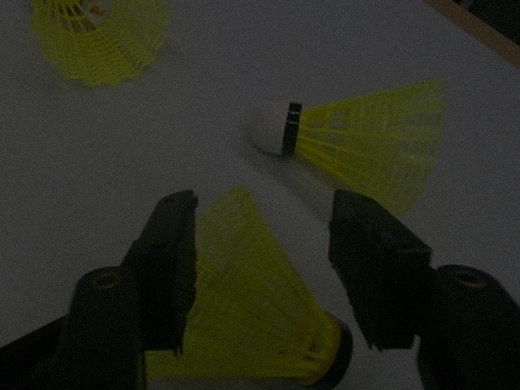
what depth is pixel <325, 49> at 9.8 inches
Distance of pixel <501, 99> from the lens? 11.3 inches
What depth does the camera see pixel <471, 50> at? 12.3 inches
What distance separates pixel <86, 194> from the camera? 5.7 inches
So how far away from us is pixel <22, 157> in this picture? 5.7 inches
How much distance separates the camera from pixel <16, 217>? 5.2 inches
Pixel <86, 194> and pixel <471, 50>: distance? 12.9 inches
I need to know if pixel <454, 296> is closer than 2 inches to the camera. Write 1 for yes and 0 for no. 0
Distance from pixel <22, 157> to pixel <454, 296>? 6.4 inches
